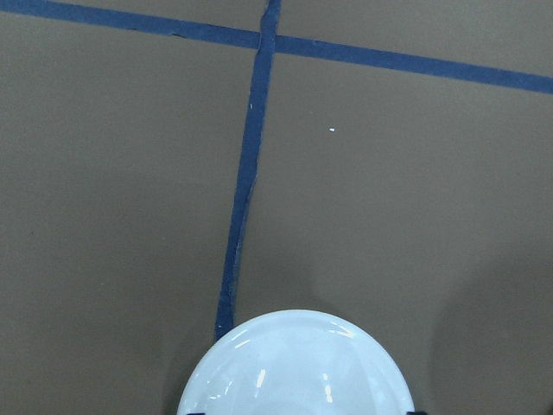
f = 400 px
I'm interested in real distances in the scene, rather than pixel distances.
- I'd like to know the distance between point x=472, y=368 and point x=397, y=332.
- roughly 1.7 in
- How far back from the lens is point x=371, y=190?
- roughly 8.3 in
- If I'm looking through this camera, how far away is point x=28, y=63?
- roughly 8.3 in
